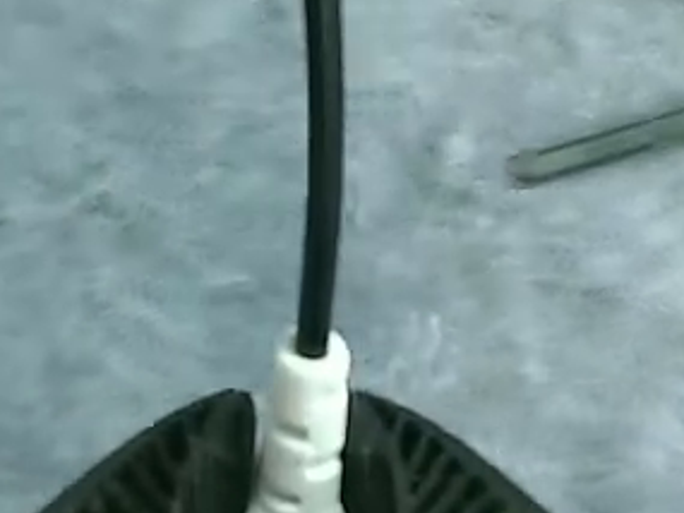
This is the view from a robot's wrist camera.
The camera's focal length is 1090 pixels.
Seen from the camera, the point at <188, 73> lies at a depth of 19.6 cm.
By my estimate, the point at <181, 145> is 19.2 cm from the camera.
The picture puts the point at <171, 152> at a depth of 19.2 cm.
The point at <452, 10> lies at roughly 20.3 cm from the camera.
From where the picture was taken, the point at <272, 39> is about 19.9 cm away.
